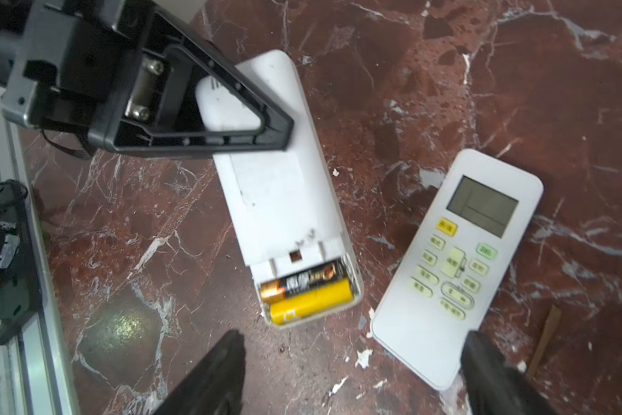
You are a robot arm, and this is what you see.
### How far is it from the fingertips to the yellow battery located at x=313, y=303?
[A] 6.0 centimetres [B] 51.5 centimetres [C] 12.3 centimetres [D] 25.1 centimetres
A

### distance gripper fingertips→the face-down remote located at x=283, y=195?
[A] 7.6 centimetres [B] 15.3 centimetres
A

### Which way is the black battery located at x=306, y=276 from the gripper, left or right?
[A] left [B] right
A

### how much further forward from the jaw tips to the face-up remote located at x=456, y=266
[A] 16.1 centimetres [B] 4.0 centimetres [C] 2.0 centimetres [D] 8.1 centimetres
D

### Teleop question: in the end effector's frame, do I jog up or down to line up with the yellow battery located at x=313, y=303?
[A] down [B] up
A

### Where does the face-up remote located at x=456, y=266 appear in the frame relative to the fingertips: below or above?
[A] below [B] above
B

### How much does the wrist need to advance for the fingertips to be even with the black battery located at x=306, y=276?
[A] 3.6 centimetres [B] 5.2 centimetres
B

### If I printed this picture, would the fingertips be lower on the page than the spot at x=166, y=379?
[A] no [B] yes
A

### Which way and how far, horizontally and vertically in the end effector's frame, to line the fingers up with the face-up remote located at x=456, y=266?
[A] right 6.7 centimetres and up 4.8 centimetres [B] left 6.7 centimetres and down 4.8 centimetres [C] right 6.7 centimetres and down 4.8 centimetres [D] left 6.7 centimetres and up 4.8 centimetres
C

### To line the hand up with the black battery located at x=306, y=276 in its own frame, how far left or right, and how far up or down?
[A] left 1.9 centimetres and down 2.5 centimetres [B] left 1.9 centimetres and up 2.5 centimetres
A

